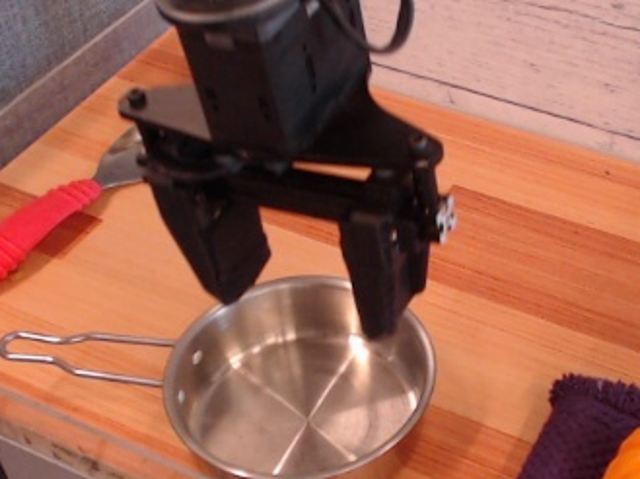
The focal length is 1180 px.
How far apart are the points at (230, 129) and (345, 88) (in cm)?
3.5
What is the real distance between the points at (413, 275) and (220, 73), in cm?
8.7
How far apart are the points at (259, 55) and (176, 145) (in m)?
0.06
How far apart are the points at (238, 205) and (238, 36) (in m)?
0.08
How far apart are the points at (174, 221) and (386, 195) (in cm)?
7.4
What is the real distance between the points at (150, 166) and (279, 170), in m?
0.04
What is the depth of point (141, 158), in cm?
35.5
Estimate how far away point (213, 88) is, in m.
0.31
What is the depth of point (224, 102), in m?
0.31
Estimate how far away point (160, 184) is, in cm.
34.3
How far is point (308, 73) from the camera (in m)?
0.31
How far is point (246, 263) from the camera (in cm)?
37.7
